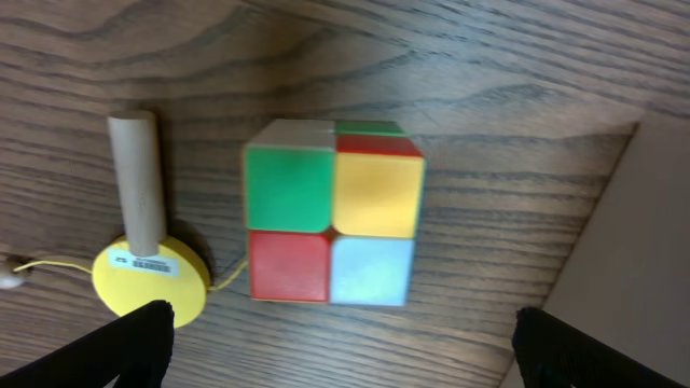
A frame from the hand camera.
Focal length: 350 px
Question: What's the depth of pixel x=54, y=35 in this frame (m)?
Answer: 0.128

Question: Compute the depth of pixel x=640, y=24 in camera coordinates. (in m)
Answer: 0.126

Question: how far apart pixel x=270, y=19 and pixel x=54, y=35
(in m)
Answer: 0.080

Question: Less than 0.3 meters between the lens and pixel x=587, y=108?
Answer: Yes

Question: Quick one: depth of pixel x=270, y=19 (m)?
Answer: 0.126

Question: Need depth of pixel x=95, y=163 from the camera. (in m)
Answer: 0.145

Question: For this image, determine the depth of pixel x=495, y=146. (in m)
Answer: 0.142

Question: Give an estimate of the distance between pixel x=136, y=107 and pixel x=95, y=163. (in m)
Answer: 0.032

